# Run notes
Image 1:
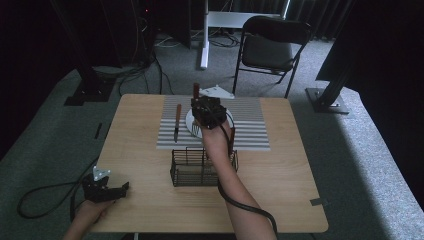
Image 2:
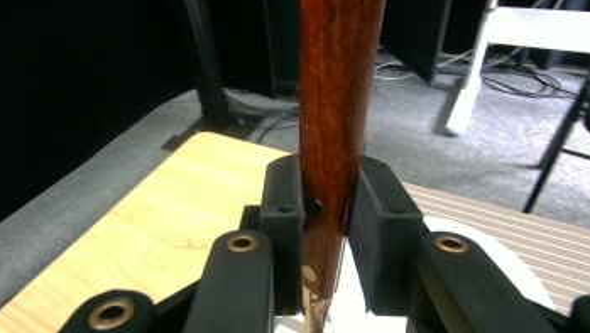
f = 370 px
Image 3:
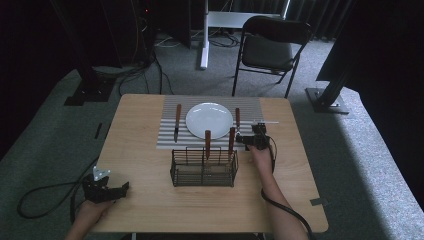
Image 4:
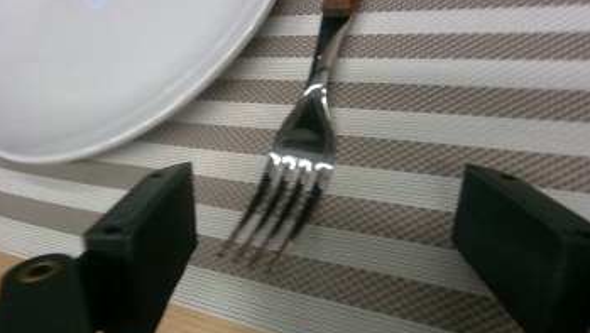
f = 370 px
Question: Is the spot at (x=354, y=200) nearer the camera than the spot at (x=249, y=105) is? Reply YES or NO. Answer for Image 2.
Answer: YES

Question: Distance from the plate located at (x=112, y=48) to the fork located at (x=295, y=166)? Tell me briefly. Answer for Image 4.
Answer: Best guess: 12.4 cm.

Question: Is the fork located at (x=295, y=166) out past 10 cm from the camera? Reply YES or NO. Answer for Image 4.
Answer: YES

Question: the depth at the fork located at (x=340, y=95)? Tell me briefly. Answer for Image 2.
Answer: The camera is 7.7 cm from the fork located at (x=340, y=95).

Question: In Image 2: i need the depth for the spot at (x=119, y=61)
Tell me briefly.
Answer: The camera is 124.6 cm from the spot at (x=119, y=61).

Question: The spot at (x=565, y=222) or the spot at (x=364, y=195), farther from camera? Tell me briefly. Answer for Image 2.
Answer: The spot at (x=565, y=222) is further.

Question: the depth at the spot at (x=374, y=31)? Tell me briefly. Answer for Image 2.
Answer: 7.2 cm, roughly.

